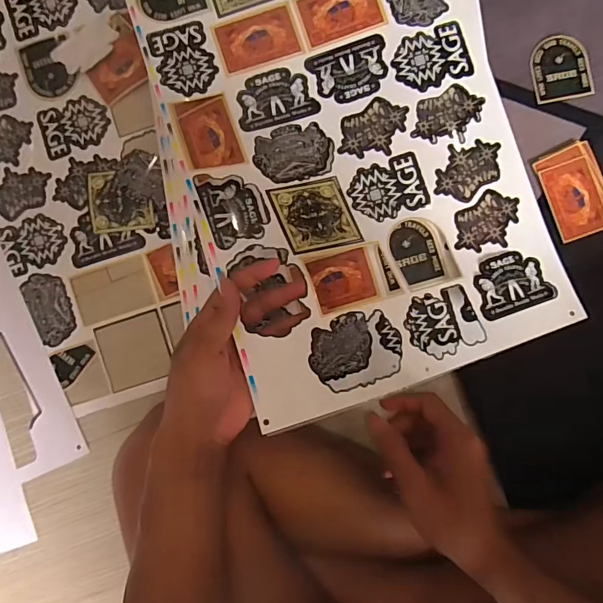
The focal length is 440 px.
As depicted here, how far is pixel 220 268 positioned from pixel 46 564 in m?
0.403

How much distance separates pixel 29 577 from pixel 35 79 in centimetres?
54.2

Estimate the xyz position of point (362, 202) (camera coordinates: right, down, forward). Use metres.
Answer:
(0.060, -0.099, 0.434)

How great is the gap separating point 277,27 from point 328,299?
0.276 m

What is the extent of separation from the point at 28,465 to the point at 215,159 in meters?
0.388

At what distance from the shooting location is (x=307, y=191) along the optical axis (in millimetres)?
416

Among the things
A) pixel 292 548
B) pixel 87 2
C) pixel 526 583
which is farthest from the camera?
pixel 87 2

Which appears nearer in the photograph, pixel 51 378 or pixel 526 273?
pixel 526 273

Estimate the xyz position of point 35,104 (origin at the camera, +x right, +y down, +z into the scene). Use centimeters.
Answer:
(-29.1, -21.7, 47.7)

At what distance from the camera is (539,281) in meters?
0.424

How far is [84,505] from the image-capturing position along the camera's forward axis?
502mm

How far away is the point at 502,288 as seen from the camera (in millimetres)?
418

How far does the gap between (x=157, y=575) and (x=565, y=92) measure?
57.9cm

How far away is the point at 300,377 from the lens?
36.5 cm

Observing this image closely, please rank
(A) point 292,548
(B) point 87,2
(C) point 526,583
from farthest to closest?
(B) point 87,2
(A) point 292,548
(C) point 526,583

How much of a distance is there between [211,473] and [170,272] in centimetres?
22.2

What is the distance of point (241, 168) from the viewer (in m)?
0.410

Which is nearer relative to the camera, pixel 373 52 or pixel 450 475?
pixel 450 475

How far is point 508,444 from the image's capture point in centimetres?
52.2

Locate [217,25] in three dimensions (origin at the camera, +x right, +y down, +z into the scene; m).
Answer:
(-0.084, -0.277, 0.429)

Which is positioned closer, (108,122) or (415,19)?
(415,19)

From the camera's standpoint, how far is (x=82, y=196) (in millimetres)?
480

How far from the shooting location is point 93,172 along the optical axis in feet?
1.570
